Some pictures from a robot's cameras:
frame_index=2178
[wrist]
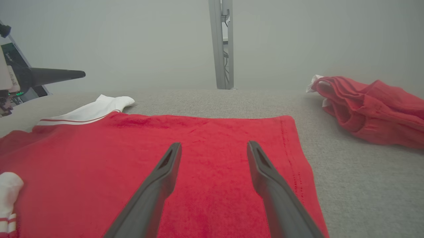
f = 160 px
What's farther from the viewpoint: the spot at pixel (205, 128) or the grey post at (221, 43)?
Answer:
the grey post at (221, 43)
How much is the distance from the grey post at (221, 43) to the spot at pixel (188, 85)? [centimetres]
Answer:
21.0 cm
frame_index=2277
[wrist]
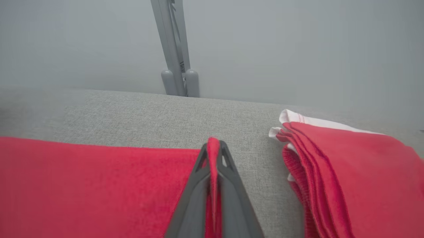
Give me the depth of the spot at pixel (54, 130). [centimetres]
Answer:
20.7 cm
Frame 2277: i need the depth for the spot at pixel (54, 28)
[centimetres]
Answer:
41.0 cm
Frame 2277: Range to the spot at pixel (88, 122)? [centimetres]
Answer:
22.0 cm
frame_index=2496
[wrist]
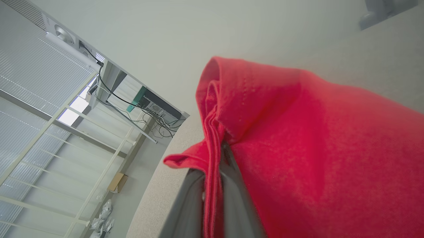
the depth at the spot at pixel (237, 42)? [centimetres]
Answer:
54.7 cm
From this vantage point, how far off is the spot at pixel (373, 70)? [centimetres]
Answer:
20.3 cm
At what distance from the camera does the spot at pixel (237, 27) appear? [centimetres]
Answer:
50.3 cm
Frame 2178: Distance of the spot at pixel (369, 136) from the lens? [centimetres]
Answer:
17.9 cm
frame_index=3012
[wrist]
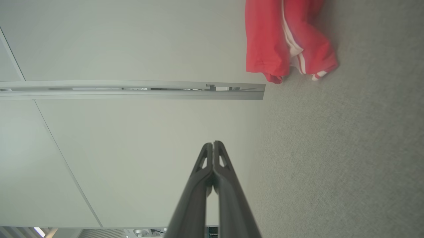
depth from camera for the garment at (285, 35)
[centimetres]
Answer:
19.2 cm
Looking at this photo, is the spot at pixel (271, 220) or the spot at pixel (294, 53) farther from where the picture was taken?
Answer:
the spot at pixel (271, 220)
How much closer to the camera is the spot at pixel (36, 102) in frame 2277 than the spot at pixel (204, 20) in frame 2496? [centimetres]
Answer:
27.0 cm
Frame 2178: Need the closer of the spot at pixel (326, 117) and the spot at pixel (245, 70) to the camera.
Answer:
the spot at pixel (326, 117)
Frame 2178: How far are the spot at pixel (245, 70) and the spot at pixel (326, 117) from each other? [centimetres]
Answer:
39.8 cm
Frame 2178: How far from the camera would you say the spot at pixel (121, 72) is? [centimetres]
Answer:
69.8 cm
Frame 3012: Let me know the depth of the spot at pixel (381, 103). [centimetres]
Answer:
12.2 cm
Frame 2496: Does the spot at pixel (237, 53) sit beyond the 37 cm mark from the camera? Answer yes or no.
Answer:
yes
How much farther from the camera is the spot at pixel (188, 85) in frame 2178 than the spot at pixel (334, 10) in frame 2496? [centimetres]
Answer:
28.2 cm
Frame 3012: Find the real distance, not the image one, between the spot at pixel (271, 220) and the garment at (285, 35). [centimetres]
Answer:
33.4 cm
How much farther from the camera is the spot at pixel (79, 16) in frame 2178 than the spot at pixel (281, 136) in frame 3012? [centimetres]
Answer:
28.9 cm
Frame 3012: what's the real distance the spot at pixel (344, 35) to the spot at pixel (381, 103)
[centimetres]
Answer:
7.8 cm
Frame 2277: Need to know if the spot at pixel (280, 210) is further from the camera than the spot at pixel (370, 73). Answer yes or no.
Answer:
no
